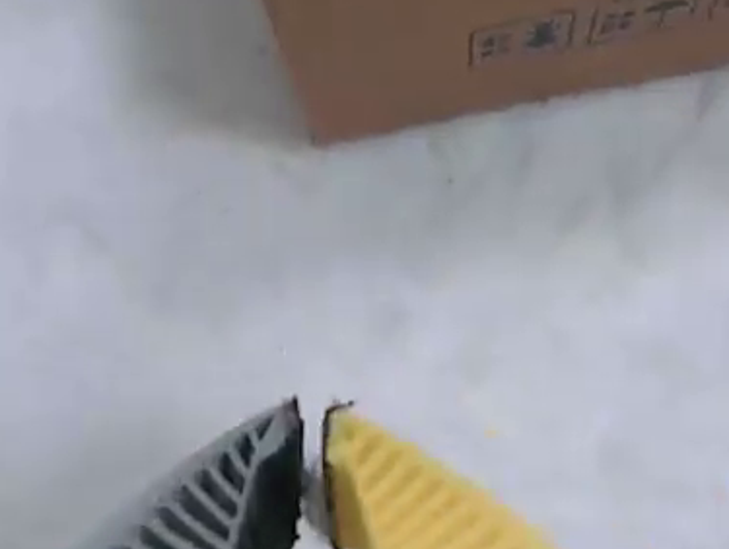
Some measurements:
Compared with pixel 129,536, is pixel 199,431 closer to the camera?
Nope.
Under 33 centimetres from the camera, pixel 650,516?
Yep.
I'm trying to tell which is farther from the camera, pixel 51,493 or pixel 135,18.
Pixel 135,18.
From this vantage point, how far off is pixel 255,275? (in centimeters)
Roughly 17.0 centimetres.
